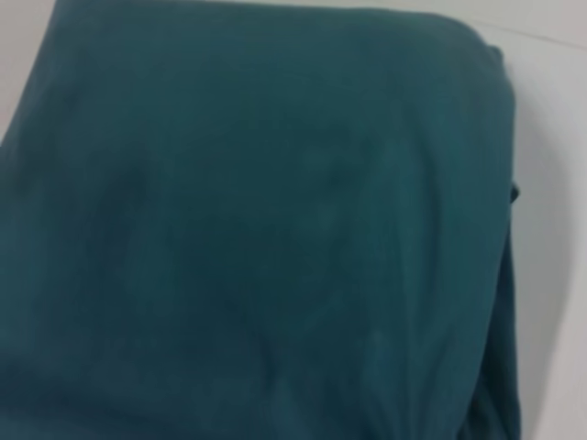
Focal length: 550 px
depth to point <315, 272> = 253 mm.
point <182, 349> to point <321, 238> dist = 79 mm.
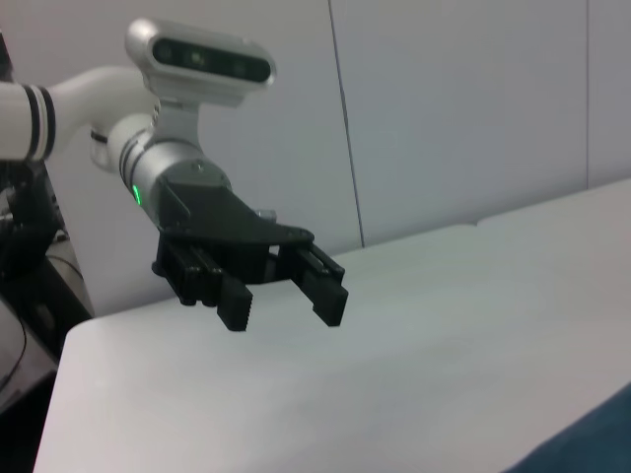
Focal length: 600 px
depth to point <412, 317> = 684 mm.
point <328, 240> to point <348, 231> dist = 34 mm.
